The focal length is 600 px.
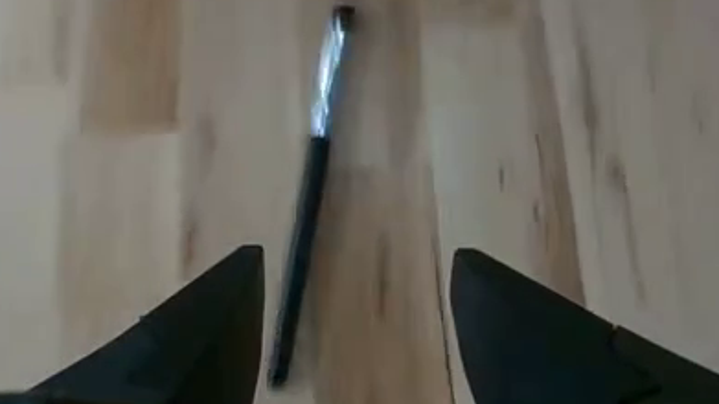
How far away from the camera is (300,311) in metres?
0.196

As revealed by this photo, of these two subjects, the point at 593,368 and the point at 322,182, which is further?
the point at 322,182

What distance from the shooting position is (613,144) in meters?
0.203

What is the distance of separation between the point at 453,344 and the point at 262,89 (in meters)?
0.108

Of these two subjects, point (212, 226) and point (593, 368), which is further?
point (212, 226)

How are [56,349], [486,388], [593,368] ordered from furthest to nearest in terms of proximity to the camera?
[56,349] > [486,388] > [593,368]

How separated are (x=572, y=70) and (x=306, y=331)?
126 mm

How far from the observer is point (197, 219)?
201mm

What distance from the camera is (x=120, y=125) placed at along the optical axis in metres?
0.207

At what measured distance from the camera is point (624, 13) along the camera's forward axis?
0.211 metres

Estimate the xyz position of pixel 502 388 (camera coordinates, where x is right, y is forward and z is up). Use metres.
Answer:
(0.020, 0.087, -0.026)

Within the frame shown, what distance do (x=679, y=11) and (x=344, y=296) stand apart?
151mm

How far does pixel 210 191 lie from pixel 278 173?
2.4cm

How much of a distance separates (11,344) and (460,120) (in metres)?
0.171

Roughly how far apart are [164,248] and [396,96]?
9.5 cm

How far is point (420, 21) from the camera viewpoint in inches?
8.34

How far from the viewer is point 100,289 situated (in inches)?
7.79

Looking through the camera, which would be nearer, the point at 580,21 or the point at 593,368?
the point at 593,368

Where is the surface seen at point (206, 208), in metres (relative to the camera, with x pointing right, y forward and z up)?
(-0.053, 0.202, -0.002)

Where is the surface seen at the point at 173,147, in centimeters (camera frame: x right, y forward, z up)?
(-6.6, 20.6, 1.9)

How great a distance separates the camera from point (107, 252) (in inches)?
7.87

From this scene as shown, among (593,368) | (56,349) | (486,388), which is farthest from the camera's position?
(56,349)

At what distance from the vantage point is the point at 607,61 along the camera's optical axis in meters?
0.208
